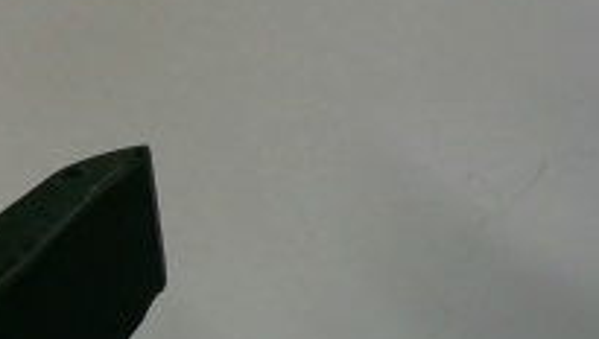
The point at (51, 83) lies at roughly 0.234 meters from the camera.
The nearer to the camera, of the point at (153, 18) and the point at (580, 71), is the point at (580, 71).
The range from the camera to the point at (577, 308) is 0.125 meters.
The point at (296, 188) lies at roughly 0.169 meters from the camera.
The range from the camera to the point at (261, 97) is 0.193 meters.
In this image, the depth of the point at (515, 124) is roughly 0.155 meters.
